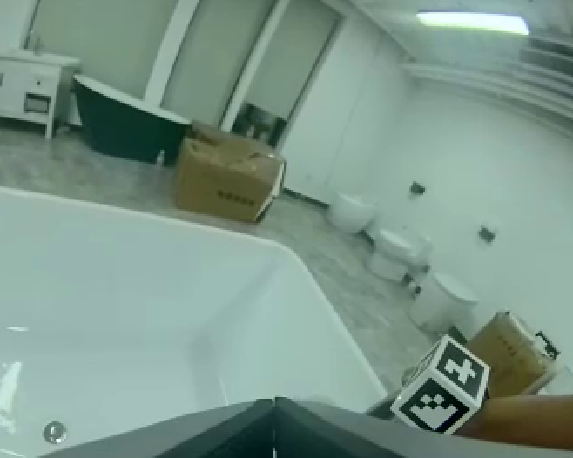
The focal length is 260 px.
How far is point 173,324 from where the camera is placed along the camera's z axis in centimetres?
84.1

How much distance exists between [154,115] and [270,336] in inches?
98.38

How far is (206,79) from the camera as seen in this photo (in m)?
3.03

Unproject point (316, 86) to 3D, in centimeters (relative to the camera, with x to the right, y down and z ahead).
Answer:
(41.8, -196.2, 346.9)

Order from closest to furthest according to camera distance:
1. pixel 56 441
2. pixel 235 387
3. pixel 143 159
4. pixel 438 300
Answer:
pixel 56 441 < pixel 235 387 < pixel 438 300 < pixel 143 159

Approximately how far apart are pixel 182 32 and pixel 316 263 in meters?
2.95

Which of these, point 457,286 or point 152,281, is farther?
point 457,286

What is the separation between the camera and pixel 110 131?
2240mm

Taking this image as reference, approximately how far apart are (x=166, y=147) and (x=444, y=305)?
3158mm

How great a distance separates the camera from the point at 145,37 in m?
2.49

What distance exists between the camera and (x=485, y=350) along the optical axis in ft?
5.32

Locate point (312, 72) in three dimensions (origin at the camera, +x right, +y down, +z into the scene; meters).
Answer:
(0.377, -2.167, 3.448)

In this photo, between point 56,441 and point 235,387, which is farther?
point 235,387

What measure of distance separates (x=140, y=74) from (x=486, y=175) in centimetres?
414.5

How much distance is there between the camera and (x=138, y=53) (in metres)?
2.55

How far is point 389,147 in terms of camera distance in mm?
3989

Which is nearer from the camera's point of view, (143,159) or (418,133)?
(143,159)

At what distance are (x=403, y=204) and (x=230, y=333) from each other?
3324mm

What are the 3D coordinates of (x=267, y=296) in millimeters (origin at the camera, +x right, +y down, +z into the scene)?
(-66, 240, 905)

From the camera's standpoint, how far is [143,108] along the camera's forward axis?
2351mm

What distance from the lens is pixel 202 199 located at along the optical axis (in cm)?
212.3

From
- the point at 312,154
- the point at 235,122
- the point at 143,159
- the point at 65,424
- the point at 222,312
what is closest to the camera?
the point at 65,424

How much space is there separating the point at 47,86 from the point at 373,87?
401.1 cm
